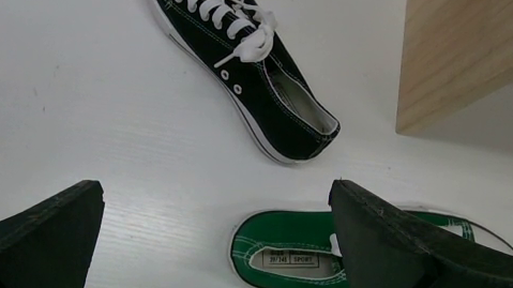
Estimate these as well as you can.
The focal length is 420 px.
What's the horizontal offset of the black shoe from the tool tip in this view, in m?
0.013 metres right

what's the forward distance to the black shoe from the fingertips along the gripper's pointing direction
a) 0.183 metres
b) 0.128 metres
a)

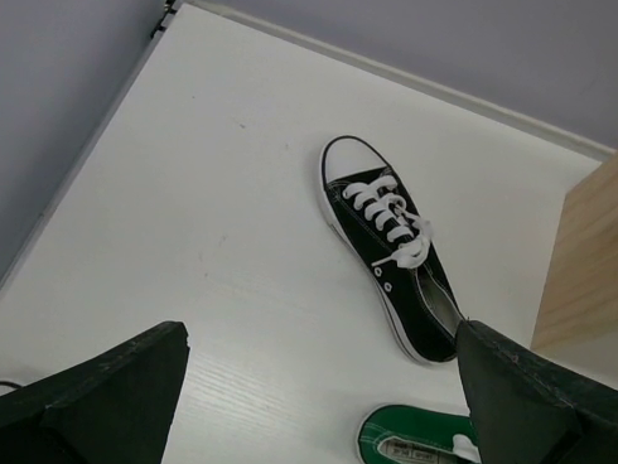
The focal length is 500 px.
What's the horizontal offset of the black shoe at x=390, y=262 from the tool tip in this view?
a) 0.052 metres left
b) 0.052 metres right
b)

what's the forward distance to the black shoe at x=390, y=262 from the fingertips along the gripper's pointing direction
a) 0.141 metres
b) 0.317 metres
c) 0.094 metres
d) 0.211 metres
d)

